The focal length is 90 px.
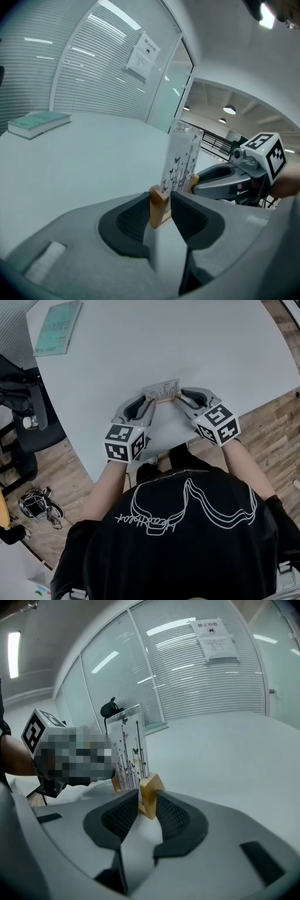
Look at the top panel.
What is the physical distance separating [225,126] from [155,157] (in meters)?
4.70

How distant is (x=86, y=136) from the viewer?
30.6 cm

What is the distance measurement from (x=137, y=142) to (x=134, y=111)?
774 mm

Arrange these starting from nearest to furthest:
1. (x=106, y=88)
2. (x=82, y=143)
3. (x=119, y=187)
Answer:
(x=119, y=187)
(x=82, y=143)
(x=106, y=88)

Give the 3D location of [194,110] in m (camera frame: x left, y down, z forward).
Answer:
(-2.273, -2.067, 3.954)

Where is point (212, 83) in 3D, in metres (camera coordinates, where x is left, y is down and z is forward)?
(-1.420, -1.591, 1.462)

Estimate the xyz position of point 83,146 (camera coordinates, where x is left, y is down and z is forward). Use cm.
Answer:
(20.4, -0.9, 24.3)

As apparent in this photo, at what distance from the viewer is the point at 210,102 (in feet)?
11.19

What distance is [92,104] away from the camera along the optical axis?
657mm

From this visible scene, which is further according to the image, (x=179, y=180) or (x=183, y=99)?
(x=183, y=99)

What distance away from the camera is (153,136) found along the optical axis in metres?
0.59

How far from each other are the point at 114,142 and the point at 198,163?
0.39 meters

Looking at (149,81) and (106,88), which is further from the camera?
(149,81)

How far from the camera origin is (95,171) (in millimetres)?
179

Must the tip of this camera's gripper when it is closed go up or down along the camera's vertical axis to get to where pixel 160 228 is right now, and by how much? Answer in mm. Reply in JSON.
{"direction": "down", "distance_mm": 67}

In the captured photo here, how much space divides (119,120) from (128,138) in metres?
0.35

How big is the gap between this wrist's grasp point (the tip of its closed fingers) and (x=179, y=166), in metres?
0.03

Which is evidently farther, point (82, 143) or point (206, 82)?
point (206, 82)

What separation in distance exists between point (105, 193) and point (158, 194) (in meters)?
0.10

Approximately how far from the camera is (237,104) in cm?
252.6

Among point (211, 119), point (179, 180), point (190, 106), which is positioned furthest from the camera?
point (190, 106)

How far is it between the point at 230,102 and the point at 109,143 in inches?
196.56

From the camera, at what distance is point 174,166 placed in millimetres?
112

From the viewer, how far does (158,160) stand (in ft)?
1.02

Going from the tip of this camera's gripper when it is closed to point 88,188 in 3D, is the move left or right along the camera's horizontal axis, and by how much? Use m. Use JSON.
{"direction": "left", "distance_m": 0.135}

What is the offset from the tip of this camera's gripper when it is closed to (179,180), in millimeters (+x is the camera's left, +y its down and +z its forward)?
(-19, -8, 10)

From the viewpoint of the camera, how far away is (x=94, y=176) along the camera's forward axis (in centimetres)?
16.9
